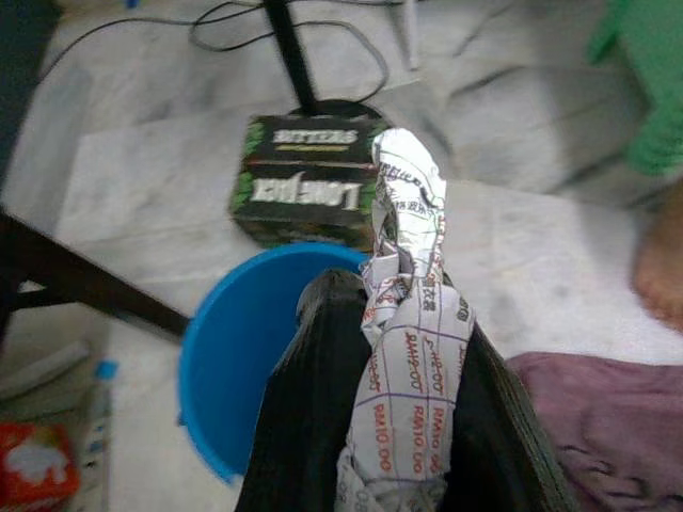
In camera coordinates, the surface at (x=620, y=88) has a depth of 826 millimetres.
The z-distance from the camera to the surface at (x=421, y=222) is 74 millimetres.
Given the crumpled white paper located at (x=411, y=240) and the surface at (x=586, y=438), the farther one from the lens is the surface at (x=586, y=438).
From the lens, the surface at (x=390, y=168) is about 82 millimetres away.
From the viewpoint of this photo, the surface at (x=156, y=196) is 856 millimetres away.
